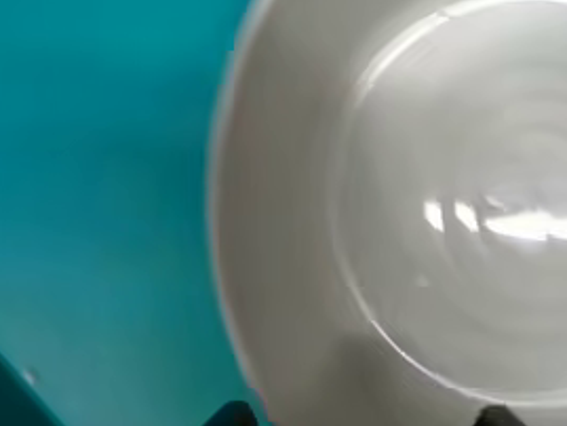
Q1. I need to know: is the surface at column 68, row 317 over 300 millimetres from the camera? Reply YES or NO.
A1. NO.

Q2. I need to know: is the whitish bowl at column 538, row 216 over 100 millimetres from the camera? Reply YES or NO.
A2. YES.

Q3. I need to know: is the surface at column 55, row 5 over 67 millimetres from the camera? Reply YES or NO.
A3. YES.

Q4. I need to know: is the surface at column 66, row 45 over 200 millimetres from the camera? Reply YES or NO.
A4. NO.

